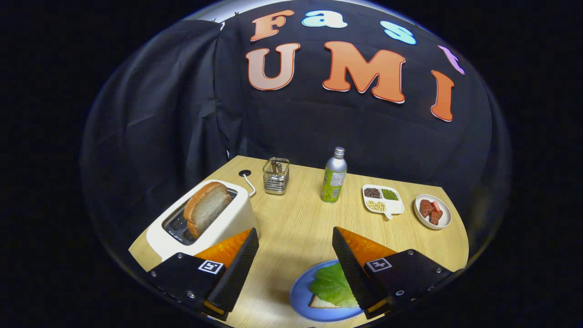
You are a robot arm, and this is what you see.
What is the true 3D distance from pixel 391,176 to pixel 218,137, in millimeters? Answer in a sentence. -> Measured point to point, pixel 391,176 and pixel 218,137 are 1054 mm apart.
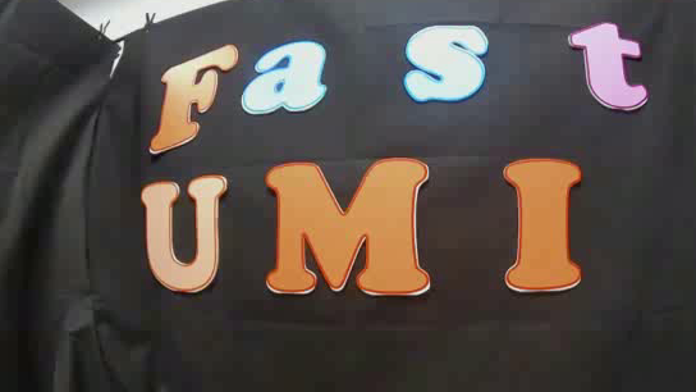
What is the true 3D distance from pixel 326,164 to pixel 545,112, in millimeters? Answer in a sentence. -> Measured point to point, pixel 326,164 and pixel 545,112 are 489 mm apart.
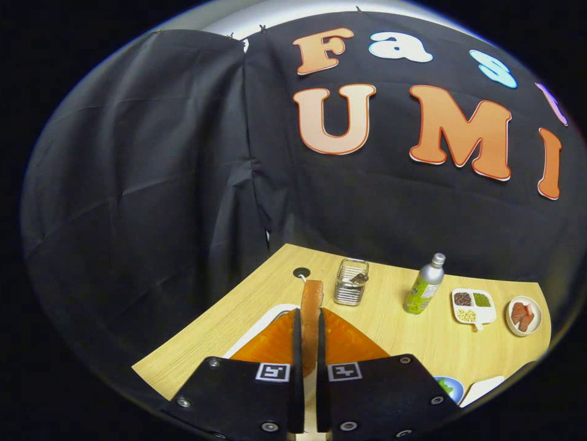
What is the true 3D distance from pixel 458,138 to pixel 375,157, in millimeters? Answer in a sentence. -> Measured point to point, pixel 458,138 and pixel 375,157 are 303 mm apart.
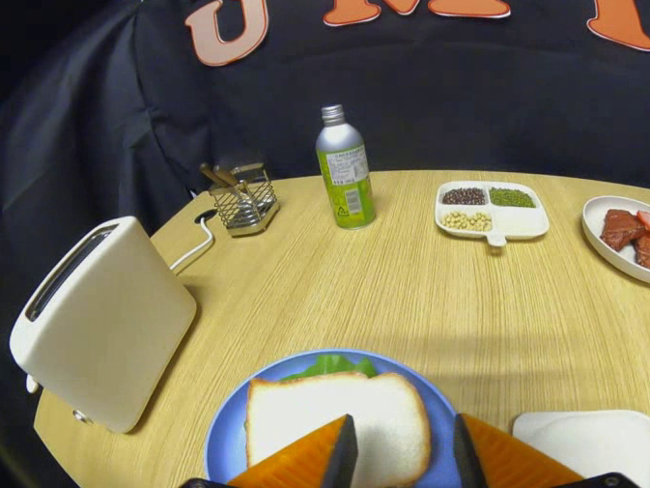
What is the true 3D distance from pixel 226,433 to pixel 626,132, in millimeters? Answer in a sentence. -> Measured point to point, pixel 226,433 and pixel 626,132 are 816 mm apart.
